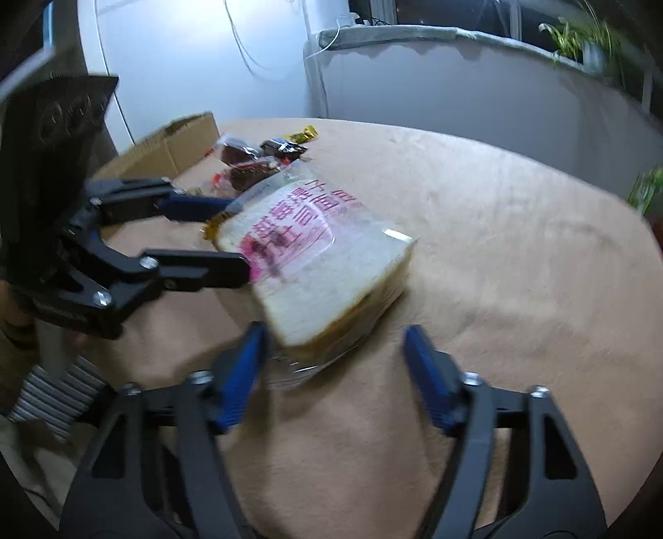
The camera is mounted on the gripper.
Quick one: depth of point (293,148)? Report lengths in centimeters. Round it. roughly 27 cm
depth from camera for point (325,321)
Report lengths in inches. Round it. roughly 4 in
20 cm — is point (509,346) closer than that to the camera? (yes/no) yes
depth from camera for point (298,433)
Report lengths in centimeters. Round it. roughly 10 cm
